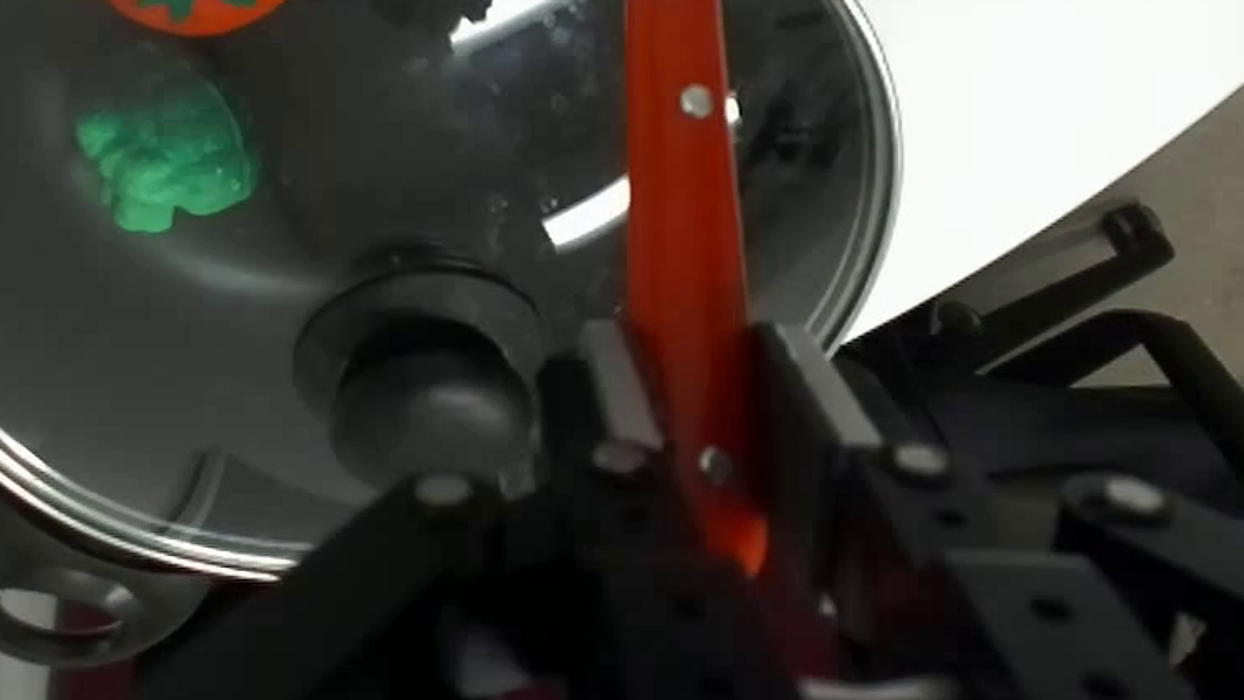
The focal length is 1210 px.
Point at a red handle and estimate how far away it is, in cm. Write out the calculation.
Location: (685, 306)
Endpoints: (627, 281), (744, 271)
Span in the image = √((744 − 627)² + (281 − 271)²) = 117 px
Actual span ≈ 1.6 cm
Depth = focal length × actual span ÷ span in the image = 1210 × 1.6 ÷ 117 = 16.5 cm
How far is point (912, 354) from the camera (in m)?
1.201
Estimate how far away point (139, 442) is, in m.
0.358
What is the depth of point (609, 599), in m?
0.100
